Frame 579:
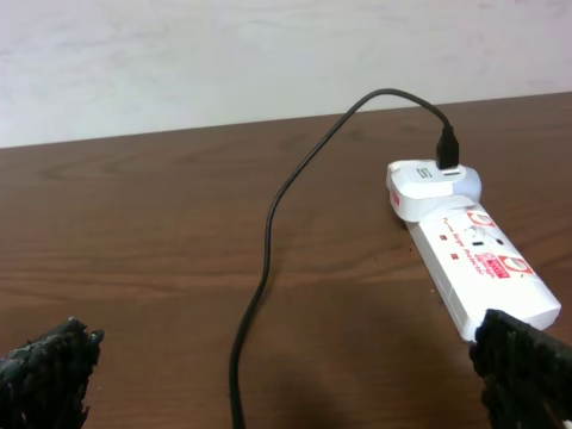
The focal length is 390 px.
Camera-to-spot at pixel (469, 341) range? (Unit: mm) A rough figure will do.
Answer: 262
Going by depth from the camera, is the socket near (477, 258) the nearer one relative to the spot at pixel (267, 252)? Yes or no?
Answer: Yes
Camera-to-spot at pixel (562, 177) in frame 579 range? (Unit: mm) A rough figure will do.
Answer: 410
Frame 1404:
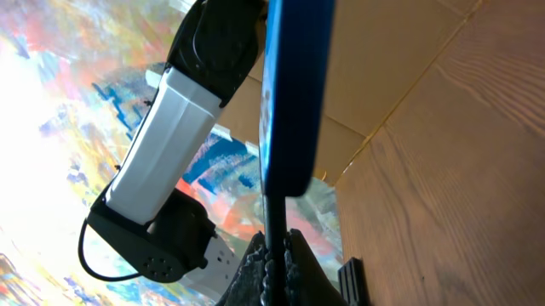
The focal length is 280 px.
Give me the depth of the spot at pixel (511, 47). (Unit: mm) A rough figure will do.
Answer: 484
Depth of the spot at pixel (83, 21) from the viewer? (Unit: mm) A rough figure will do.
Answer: 829
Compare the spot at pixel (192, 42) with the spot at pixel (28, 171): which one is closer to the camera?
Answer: spot at pixel (192, 42)
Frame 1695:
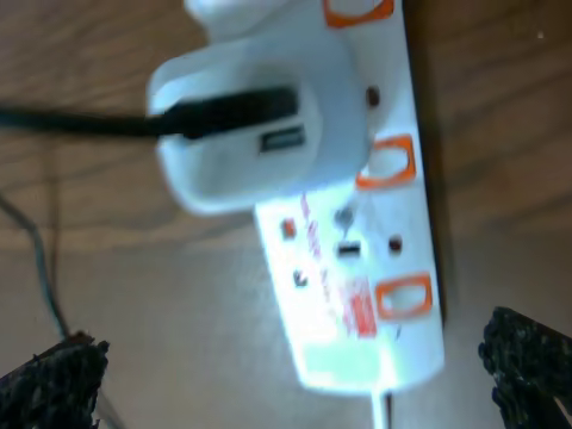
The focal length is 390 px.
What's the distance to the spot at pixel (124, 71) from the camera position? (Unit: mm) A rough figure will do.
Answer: 180
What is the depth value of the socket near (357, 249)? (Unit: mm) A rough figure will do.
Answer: 148
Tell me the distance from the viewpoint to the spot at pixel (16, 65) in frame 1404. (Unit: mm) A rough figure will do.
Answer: 910
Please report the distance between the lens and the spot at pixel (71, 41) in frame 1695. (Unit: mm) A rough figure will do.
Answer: 182
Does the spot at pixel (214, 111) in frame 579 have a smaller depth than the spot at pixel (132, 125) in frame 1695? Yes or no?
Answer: No
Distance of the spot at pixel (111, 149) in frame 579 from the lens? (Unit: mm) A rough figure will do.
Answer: 565
